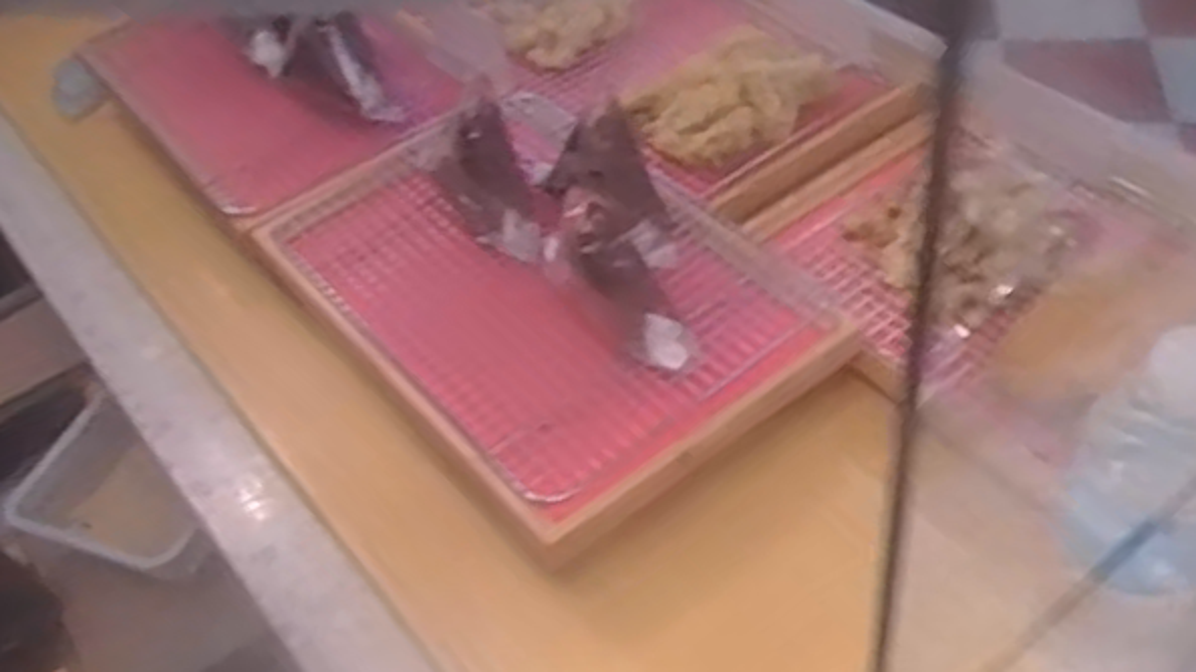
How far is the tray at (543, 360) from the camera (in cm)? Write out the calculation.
Opposite edges: (414, 137), (712, 458)
Real size ~ 26.1 cm
Size in the image = sqrt((712 - 414)**2 + (458 - 137)**2) = 438 px
Focal length ~ 1200 px
Distance = focal length * real size / size in the image = 1200 * 26.1 / 438 = 71.5 cm
